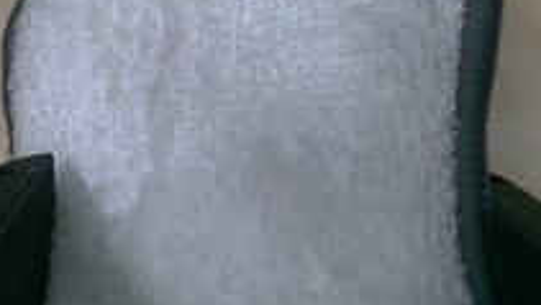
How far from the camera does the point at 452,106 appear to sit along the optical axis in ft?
0.28

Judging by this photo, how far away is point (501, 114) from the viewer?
0.412 feet

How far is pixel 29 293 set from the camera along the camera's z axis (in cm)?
7.8

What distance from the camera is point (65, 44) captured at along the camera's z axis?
102 mm

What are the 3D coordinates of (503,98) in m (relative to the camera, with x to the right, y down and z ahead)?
(0.049, -0.011, 0.127)

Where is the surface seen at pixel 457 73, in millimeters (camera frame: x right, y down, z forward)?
(27, -12, 86)

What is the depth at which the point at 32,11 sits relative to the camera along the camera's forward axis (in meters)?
0.10

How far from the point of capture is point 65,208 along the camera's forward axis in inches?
3.59

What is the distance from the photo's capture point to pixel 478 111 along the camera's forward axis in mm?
85

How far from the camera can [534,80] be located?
0.13 meters

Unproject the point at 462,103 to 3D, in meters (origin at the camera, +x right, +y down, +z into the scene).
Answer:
(0.027, -0.007, 0.085)

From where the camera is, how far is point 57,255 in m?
0.09
